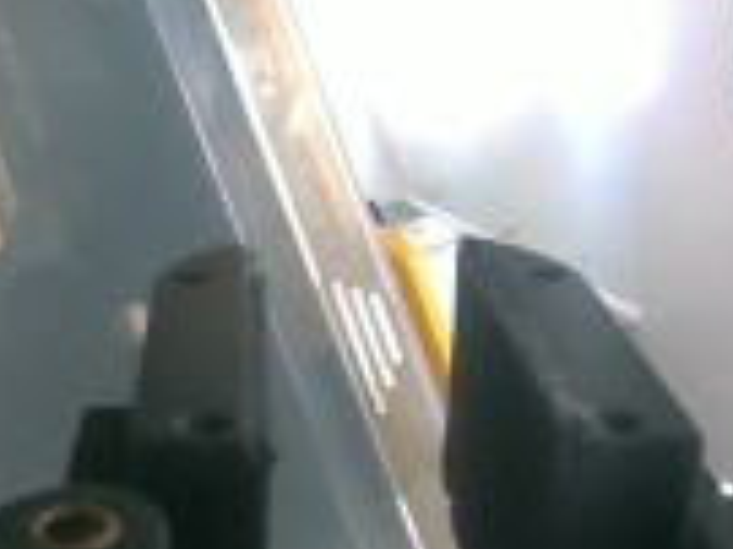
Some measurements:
If I'm looking through this camera, how far away is the spot at 713,40?
273 cm
If I'm looking through this camera, how far away is the spot at 703,524?
7 cm
If I'm looking through this camera, how far away is the spot at 458,35?
268 cm
If I'm looking through this camera, how far away is the spot at 513,35?
269 cm
If I'm looking through this camera, how far away is the spot at 648,214?
283 cm
